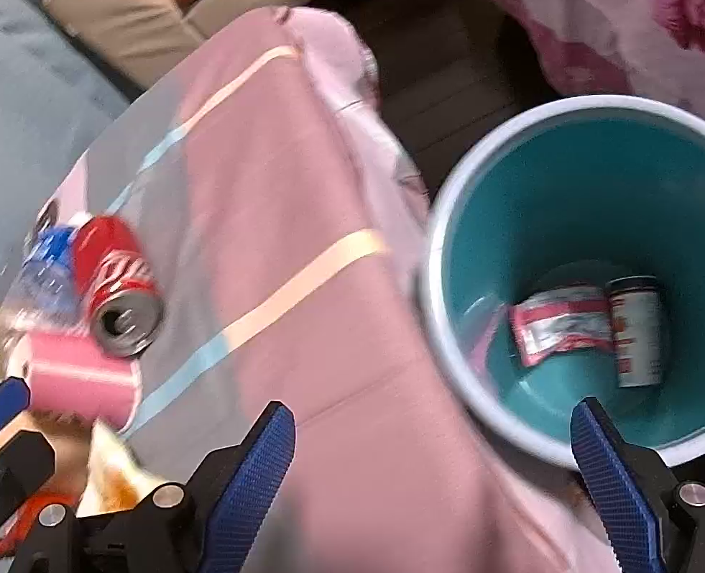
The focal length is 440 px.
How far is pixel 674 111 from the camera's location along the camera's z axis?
0.212m

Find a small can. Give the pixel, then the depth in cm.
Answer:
(635,333), 36.1 cm

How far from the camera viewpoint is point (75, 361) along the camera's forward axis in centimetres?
24.4

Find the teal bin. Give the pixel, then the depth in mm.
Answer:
[614, 276], 398 mm

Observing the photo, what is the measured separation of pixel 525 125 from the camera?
10.16 inches

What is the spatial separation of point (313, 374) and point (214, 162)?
184 millimetres

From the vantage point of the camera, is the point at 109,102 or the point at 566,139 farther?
the point at 109,102

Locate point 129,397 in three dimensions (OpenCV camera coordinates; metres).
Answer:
(-0.157, 0.074, 0.273)

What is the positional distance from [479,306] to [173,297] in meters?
0.223

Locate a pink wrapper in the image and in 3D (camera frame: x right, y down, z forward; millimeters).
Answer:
[560, 326], at (208, 41, 409)

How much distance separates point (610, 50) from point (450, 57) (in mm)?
613

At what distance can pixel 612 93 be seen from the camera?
0.442 m

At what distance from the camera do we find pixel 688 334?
0.312 m

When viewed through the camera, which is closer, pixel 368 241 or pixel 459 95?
pixel 368 241

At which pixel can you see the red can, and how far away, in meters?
(114, 283), 0.250 meters

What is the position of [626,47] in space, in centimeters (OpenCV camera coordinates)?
(22.9, -21.5, 29.2)

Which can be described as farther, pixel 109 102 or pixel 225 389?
pixel 109 102

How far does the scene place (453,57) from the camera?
91.7 cm

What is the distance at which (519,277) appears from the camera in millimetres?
396

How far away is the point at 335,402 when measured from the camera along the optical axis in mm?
207

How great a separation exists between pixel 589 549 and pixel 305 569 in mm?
230
